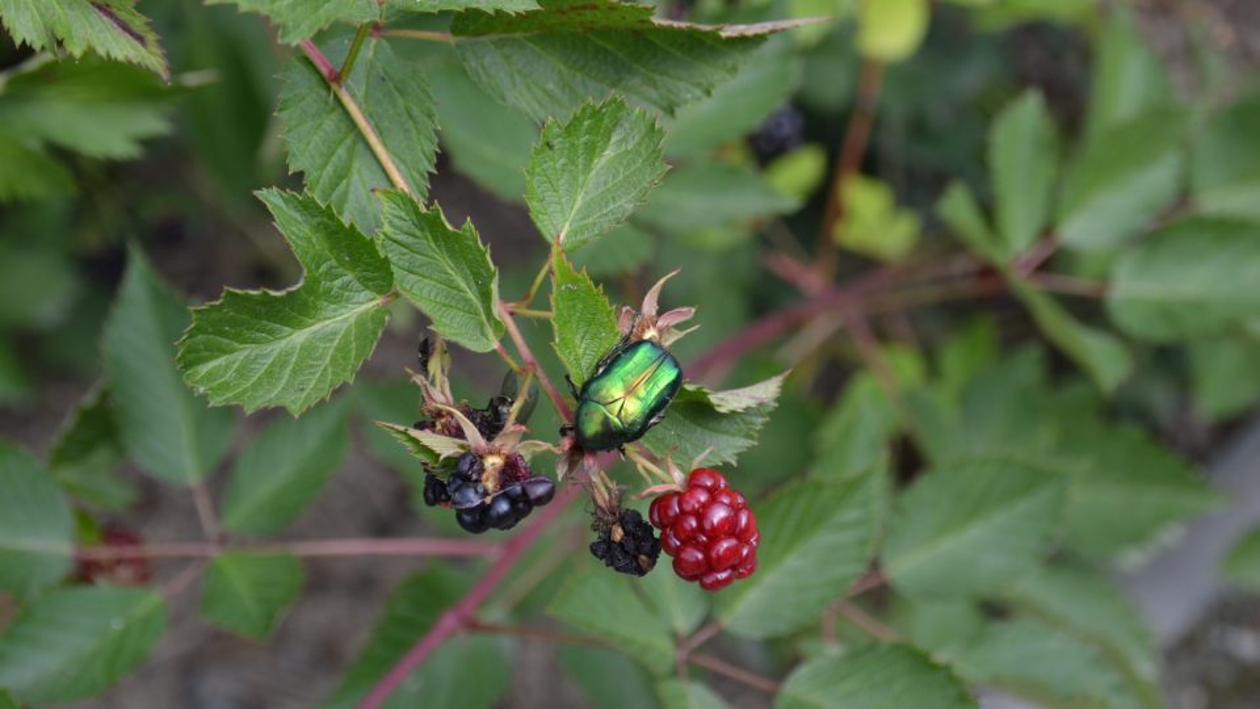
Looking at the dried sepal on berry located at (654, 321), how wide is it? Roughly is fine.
About 10 millimetres across.
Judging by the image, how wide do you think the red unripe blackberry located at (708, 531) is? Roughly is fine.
It measures about 14 millimetres.
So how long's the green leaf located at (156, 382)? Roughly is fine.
Around 43 millimetres long.
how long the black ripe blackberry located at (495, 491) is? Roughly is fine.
About 16 millimetres, I think.
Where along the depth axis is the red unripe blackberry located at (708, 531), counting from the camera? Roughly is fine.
The camera is 198 millimetres from the red unripe blackberry located at (708, 531).
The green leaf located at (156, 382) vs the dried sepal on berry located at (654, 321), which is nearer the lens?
The dried sepal on berry sits closer.
